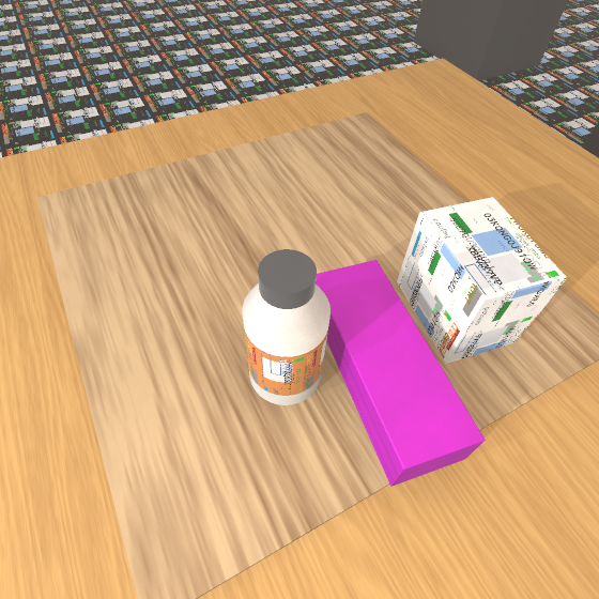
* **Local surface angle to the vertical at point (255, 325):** 28 degrees
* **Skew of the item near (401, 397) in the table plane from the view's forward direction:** 21 degrees
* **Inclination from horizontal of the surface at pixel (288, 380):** 90 degrees
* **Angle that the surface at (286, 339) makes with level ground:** 60 degrees
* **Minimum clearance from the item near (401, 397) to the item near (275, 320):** 0.5 in
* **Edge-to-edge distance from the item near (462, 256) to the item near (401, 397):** 1.0 in
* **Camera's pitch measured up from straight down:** 38 degrees
